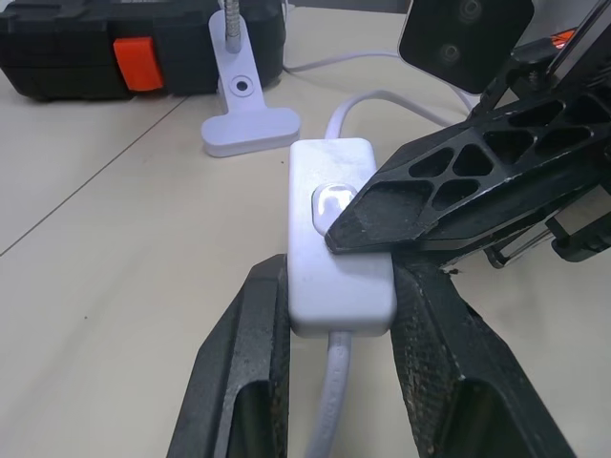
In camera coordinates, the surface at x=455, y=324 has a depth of 6.4 cm.
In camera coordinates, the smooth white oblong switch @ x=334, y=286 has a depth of 8.0 cm.
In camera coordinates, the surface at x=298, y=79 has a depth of 36.7 cm.
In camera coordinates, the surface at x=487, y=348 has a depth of 6.1 cm.
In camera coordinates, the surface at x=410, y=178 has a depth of 8.8 cm.
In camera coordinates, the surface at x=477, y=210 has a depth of 8.3 cm.
